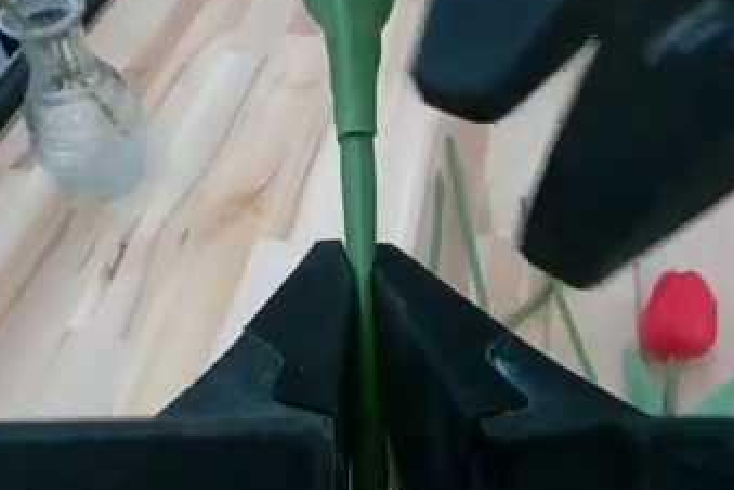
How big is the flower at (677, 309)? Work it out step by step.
Real span ≈ 4.3 cm
Opposite edges: (677, 272), (677, 358)
Span in pixels = 358 − 272 = 86 px
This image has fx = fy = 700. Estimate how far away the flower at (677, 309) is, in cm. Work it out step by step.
Depth = focal length × real span ÷ span in pixels = 700 × 4.3 ÷ 86 = 35.0 cm
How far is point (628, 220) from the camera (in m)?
0.101
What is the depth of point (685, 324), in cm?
34.2
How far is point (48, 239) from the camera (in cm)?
45.1
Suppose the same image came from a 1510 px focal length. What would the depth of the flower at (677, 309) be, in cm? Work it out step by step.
Depth = focal length × real span ÷ span in pixels = 1510 × 4.3 ÷ 86 = 75.5 cm
